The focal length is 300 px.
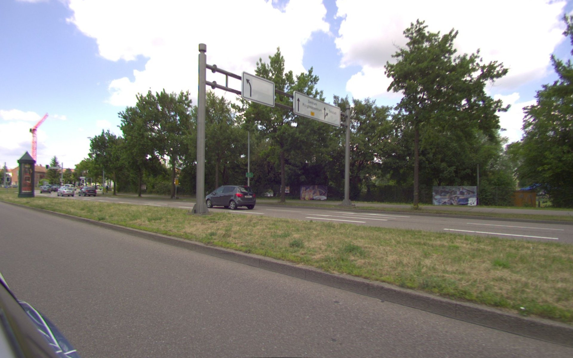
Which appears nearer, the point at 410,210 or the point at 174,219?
the point at 174,219

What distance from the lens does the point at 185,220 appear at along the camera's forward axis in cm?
1077

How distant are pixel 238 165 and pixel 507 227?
36717 millimetres

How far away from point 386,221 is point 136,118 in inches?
1336

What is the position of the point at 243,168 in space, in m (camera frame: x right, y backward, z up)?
(-4.82, -37.47, 1.17)

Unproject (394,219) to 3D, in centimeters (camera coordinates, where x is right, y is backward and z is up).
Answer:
(543, -1442, -193)

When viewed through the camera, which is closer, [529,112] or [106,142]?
[529,112]

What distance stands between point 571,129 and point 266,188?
91.1 feet

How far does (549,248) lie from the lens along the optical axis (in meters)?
5.68

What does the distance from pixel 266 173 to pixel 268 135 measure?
12168 millimetres

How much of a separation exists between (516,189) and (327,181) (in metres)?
16.6

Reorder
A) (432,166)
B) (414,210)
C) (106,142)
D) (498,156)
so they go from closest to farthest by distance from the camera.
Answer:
(414,210)
(432,166)
(498,156)
(106,142)

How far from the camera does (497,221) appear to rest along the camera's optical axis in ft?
45.2

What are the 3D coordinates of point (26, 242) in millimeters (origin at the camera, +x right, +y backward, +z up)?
(-6891, -8023, -1677)

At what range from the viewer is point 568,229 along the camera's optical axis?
10700 millimetres

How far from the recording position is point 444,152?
26034 mm

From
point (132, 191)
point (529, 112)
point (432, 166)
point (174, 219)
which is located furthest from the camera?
point (132, 191)

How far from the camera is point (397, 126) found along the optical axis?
19931mm

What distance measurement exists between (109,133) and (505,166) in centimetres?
6630

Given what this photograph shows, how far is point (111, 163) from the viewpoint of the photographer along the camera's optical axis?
163 ft

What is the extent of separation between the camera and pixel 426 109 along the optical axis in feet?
53.8

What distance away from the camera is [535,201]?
1004 inches

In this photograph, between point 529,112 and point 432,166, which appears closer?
point 529,112
